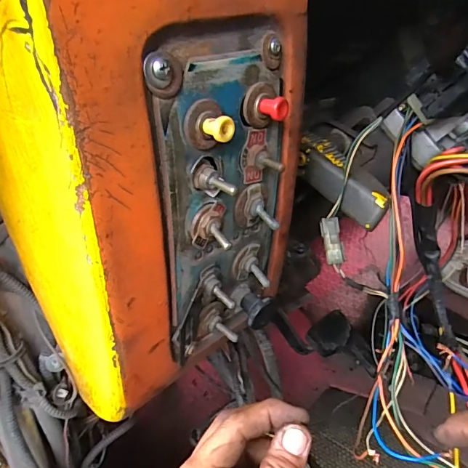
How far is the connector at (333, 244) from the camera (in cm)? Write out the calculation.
Endpoints: (328, 218), (336, 265)
Physical size ~ 3.6 cm
Size in pixels = sqrt((336 - 328)**2 + (265 - 218)**2) = 48 px
Focal length ~ 410 px
Depth = focal length * physical size / size in pixels = 410 * 3.6 / 48 = 30.8 cm
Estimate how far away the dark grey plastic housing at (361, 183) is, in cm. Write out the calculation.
Endpoints: (300, 144), (386, 212)
Physical size ~ 8.5 cm
Size in pixels = sqrt((386 - 300)**2 + (212 - 144)**2) = 110 px
Depth = focal length * physical size / size in pixels = 410 * 8.5 / 110 = 31.7 cm
